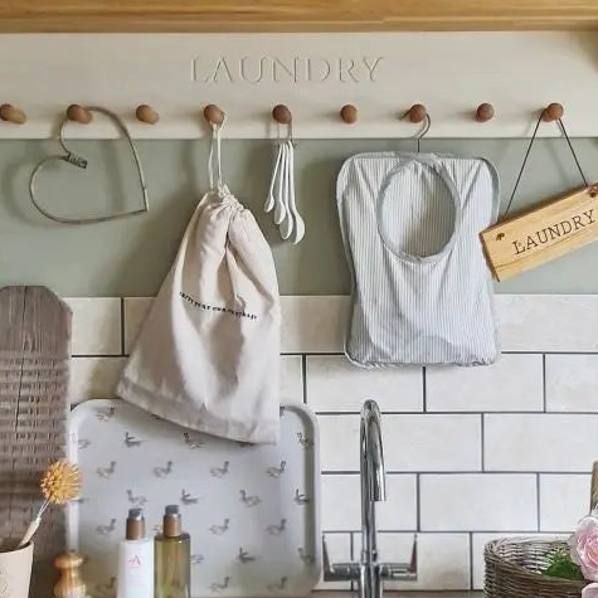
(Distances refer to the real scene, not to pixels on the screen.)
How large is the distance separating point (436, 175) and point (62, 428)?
73 centimetres

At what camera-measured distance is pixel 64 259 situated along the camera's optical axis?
1.72 metres

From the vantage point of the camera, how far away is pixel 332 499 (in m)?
1.71

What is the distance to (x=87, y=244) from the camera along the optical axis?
1.71 m

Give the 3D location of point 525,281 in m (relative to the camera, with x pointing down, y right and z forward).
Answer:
(-0.03, 0.37, 1.70)

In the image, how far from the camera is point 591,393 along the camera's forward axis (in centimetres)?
170

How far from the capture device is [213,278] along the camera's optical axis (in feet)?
5.43

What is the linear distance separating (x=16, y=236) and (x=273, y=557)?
680 millimetres

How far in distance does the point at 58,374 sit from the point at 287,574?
498 mm

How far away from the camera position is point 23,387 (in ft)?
5.52

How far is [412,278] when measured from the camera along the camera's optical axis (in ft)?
5.39

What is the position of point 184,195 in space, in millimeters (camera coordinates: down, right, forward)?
(-171, -189, 1707)

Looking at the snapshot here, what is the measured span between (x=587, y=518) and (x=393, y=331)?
44 centimetres

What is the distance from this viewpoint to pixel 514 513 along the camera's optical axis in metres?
1.70

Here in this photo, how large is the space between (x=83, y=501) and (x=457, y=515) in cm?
62

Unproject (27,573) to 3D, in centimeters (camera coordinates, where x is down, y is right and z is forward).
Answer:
(41, -41, 154)

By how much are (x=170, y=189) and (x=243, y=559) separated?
0.62 metres

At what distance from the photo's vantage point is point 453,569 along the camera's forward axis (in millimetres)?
1701
